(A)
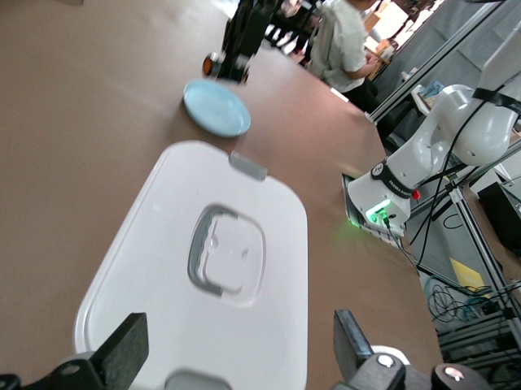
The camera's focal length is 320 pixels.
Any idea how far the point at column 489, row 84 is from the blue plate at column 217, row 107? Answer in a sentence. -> The distance of the point at column 489, row 84 from the blue plate at column 217, row 107 is about 60.9 cm.
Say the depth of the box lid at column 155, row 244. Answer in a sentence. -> Along the camera's viewing axis, the box lid at column 155, row 244 is 32.6 cm out.
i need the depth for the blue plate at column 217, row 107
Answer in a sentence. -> The blue plate at column 217, row 107 is at a depth of 82.4 cm.
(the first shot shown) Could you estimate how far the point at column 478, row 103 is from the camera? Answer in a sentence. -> The distance between the camera and the point at column 478, row 103 comes out to 65.7 cm.
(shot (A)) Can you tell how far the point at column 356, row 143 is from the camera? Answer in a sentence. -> The estimated depth of the point at column 356, row 143 from the camera is 124.4 cm.
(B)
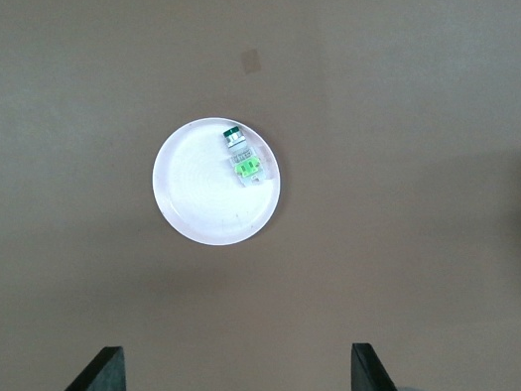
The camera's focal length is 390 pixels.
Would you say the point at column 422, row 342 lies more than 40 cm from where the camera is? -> yes
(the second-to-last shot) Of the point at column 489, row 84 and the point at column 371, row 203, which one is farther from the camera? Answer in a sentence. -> From the camera's viewpoint, the farther of the point at column 371, row 203 and the point at column 489, row 84 is the point at column 371, row 203.
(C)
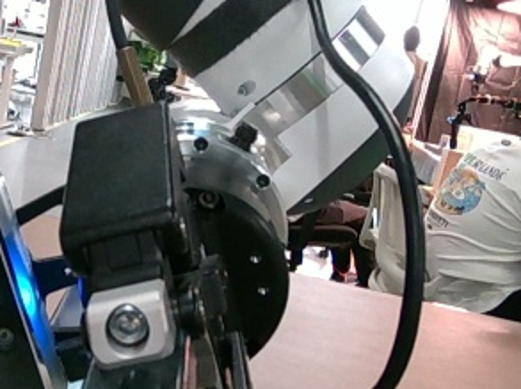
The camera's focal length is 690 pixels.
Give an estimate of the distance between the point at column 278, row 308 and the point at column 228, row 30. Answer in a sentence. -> The point at column 278, row 308 and the point at column 228, row 30 are 15.0 cm apart.
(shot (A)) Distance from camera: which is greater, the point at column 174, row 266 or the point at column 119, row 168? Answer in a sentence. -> Between the point at column 174, row 266 and the point at column 119, row 168, the one lying at greater depth is the point at column 119, row 168.
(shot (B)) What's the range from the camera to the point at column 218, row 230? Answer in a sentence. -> Seen from the camera, the point at column 218, row 230 lies at a depth of 57.7 cm.
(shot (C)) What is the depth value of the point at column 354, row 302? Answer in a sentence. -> The point at column 354, row 302 has a depth from the camera of 131.2 cm.
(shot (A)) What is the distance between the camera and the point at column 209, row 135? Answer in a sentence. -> The distance between the camera and the point at column 209, row 135 comes out to 75.1 cm.
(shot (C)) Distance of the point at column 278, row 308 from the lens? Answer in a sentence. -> The distance from the camera to the point at column 278, row 308 is 29.7 cm.
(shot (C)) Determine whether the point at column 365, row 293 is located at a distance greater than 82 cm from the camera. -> yes
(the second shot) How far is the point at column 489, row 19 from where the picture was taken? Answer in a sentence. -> Measured from the camera, the point at column 489, row 19 is 51.3 cm away.
